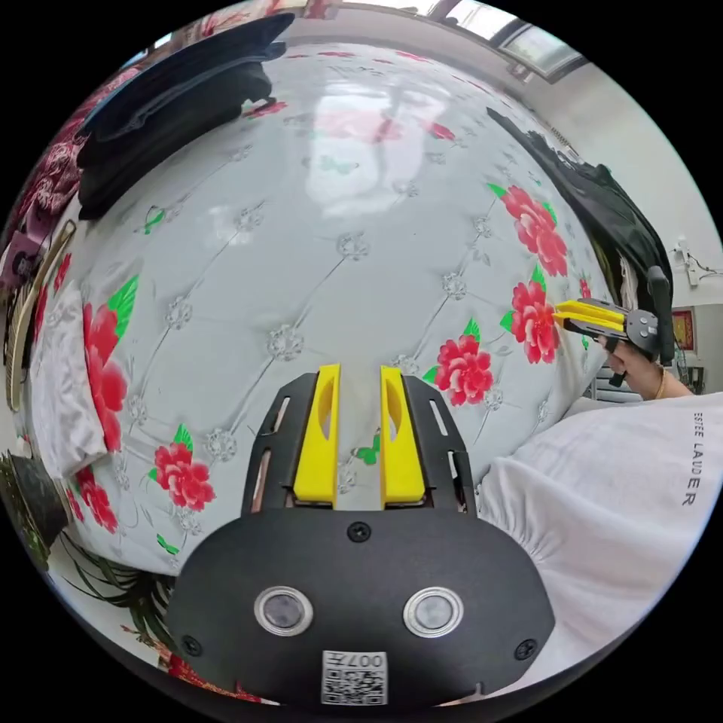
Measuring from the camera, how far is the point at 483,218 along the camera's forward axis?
10.86 inches

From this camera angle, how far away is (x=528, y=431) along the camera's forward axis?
284 millimetres

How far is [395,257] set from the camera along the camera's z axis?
0.798 ft

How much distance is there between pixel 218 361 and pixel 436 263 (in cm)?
29.4

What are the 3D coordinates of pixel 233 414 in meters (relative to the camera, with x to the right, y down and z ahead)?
(-0.146, 0.052, 0.203)

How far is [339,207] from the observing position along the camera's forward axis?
22.8 cm

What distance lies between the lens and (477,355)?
0.266 meters

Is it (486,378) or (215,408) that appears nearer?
(215,408)

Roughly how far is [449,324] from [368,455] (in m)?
0.191

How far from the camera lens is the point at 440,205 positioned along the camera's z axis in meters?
0.259

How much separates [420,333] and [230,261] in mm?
245

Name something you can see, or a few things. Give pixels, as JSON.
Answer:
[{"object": "white cloth", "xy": [64, 392]}]

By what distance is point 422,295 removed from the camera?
250 mm

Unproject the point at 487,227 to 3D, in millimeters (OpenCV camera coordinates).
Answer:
(206, -236, 277)

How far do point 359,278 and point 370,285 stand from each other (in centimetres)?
1.6

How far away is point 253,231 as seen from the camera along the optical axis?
0.206 m
